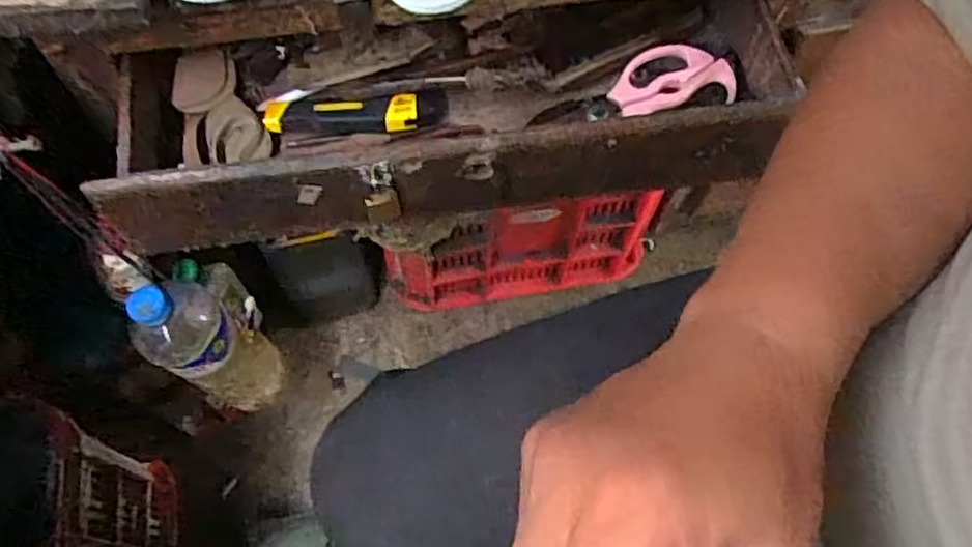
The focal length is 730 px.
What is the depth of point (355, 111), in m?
0.60
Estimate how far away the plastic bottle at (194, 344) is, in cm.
68.8
